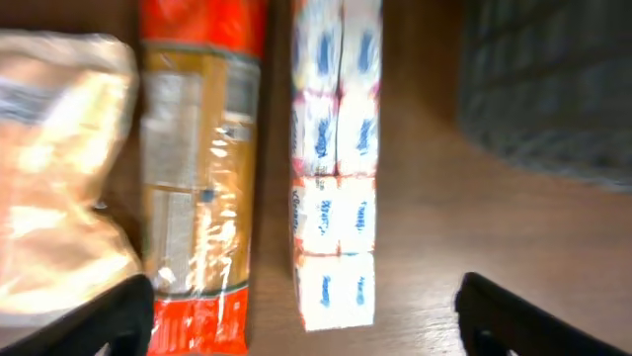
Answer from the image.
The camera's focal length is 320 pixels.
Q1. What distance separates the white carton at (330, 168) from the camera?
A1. Estimated at 0.217 metres.

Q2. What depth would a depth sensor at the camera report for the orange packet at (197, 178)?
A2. Looks like 0.234 metres.

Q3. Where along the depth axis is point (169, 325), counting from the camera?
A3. I'd say 0.243 metres.

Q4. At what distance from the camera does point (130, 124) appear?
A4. Roughly 0.254 metres from the viewpoint.

